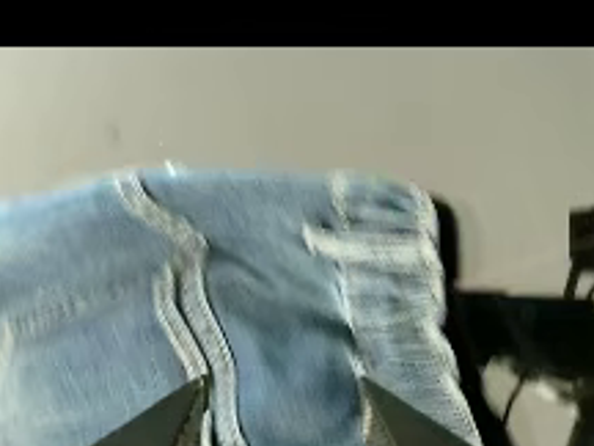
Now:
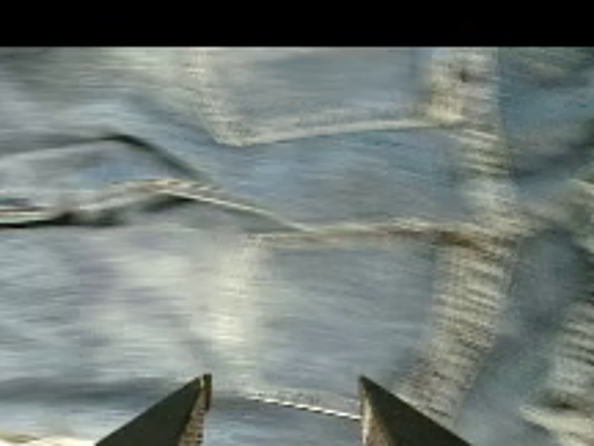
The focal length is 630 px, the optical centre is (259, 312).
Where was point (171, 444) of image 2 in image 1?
on the gripper
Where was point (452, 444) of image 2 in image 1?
on the gripper
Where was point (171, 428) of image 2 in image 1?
on the gripper
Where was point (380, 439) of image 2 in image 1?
on the gripper
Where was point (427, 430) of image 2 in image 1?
on the gripper
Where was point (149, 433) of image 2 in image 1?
on the gripper
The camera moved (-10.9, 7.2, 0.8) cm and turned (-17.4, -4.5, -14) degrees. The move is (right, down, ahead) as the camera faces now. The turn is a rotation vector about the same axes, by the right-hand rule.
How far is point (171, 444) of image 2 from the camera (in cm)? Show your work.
In image 1: it moves with the camera, so can't triangulate
Depth ≈ 12.7 cm
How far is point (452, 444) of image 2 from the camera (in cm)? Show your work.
In image 1: it moves with the camera, so can't triangulate
Depth ≈ 12.4 cm
